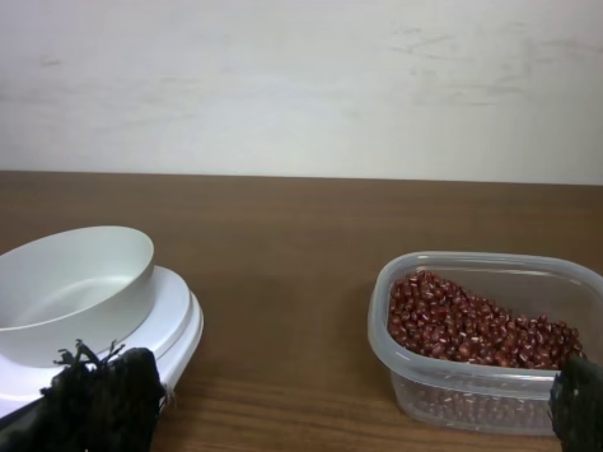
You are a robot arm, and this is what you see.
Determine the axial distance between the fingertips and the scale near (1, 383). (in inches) 4.9 in
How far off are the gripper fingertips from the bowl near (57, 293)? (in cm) 33.9 cm
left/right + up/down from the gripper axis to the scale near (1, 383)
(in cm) Left by 23.4 cm; down by 13.5 cm
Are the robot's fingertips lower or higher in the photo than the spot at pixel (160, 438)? Higher
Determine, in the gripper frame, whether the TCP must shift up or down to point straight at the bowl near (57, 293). Down
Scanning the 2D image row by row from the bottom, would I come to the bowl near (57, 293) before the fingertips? No
